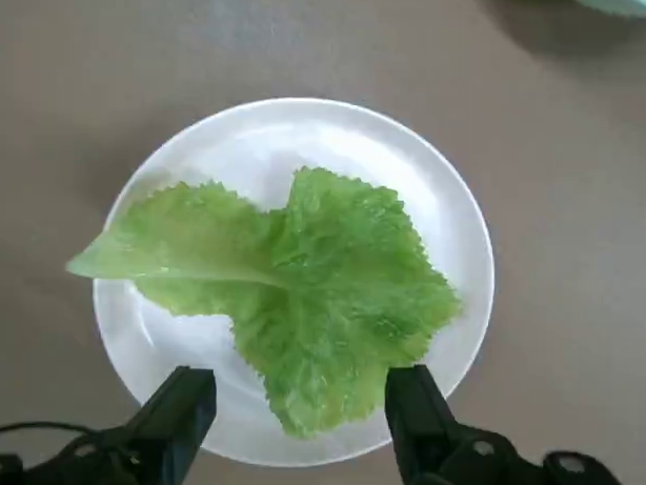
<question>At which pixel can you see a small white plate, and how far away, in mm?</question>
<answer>(x=306, y=140), 175 millimeters</answer>
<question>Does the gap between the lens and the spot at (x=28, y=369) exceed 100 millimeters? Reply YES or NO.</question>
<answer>YES</answer>
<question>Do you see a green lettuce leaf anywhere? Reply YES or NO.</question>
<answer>YES</answer>
